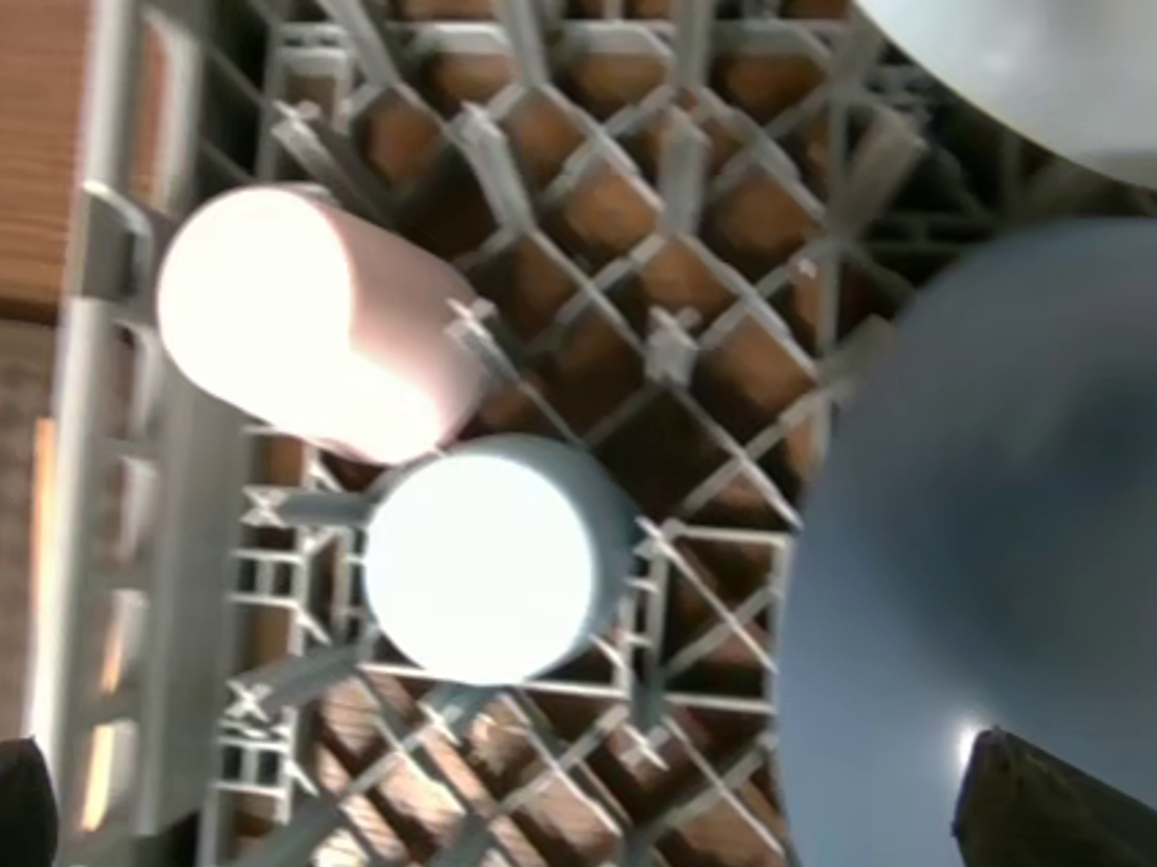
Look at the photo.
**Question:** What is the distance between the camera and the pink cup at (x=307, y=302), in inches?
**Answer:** Around 8.9 in.

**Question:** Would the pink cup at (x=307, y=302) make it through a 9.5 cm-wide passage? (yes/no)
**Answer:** Yes

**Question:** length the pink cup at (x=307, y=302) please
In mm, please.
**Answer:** close to 103 mm

